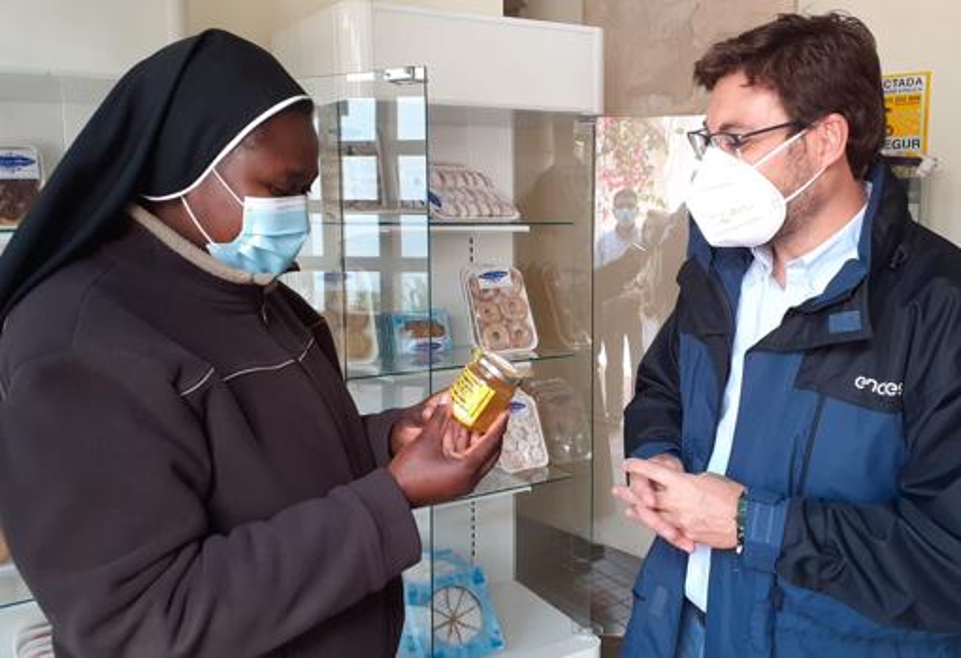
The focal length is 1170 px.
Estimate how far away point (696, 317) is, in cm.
185.8
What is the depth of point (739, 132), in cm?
179.5
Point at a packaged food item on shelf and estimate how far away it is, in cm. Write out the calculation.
Location: (351, 315)
Opposite edges: (342, 272), (364, 364)
Size in the image = √((364 − 342)² + (364 − 272)²) = 95 px
Real size ≈ 19.2 cm
Depth = focal length × real size / size in the image = 1170 × 19.2 / 95 = 236.5 cm
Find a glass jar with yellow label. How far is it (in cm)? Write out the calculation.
Location: (483, 391)
Opposite edges: (466, 427), (502, 357)
Size in the image = √((502 − 466)² + (427 − 357)²) = 79 px
Real size ≈ 9.9 cm
Depth = focal length × real size / size in the image = 1170 × 9.9 / 79 = 146.6 cm
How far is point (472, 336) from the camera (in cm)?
268.8
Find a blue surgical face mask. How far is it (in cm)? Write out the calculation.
Location: (262, 232)
Opposite edges: (208, 240), (309, 225)
Size in the image = √((309 − 208)² + (240 − 225)²) = 102 px
Real size ≈ 13.3 cm
Depth = focal length × real size / size in the image = 1170 × 13.3 / 102 = 152.6 cm
